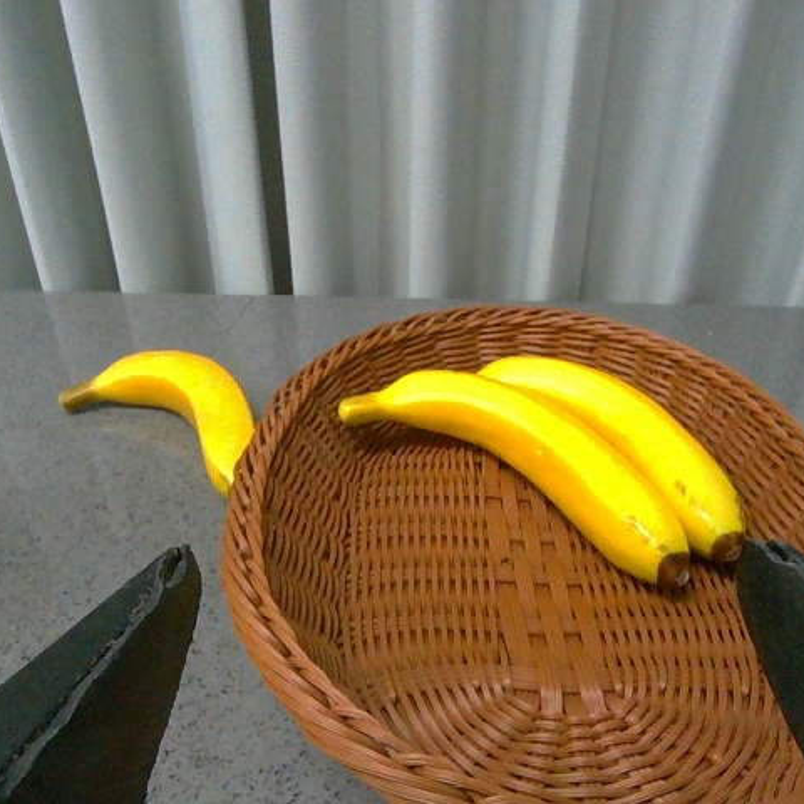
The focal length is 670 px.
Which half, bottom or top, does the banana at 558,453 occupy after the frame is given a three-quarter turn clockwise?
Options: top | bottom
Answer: top
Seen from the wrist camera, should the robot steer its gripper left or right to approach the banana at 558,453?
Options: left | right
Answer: right
